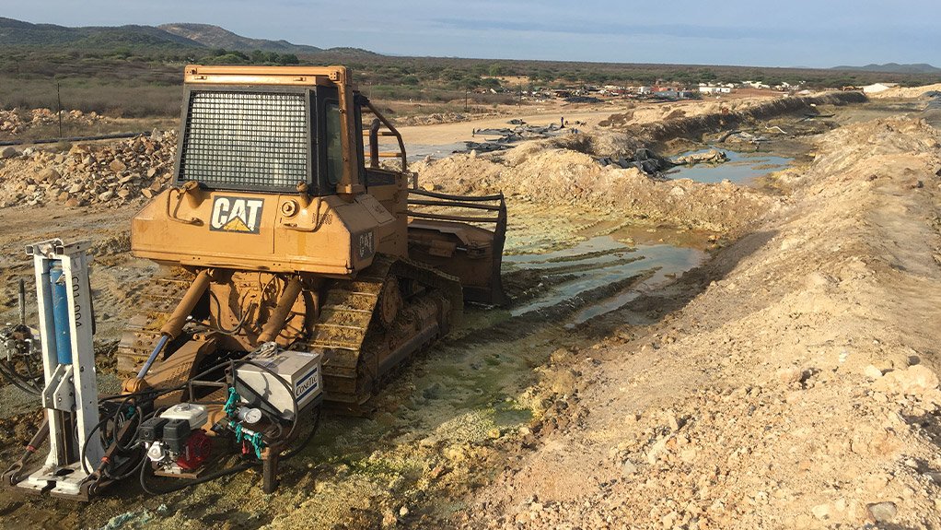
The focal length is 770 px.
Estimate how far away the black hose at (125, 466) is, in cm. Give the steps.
Edge pixels: (98, 471), (146, 459)
Actual span ≈ 34.0 cm
Span in pixels = √((146 - 98)² + (471 - 459)²) = 49 px
Distance from the camera = focal length · actual span / span in pixels = 770 · 34.0 / 49 = 534.3 cm
